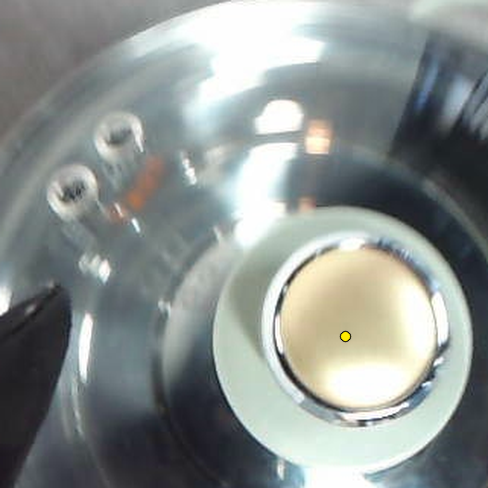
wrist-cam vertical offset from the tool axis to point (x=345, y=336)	down by 2.8 centimeters
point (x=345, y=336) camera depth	17.1 centimeters
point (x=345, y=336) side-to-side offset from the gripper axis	right by 1.1 centimeters
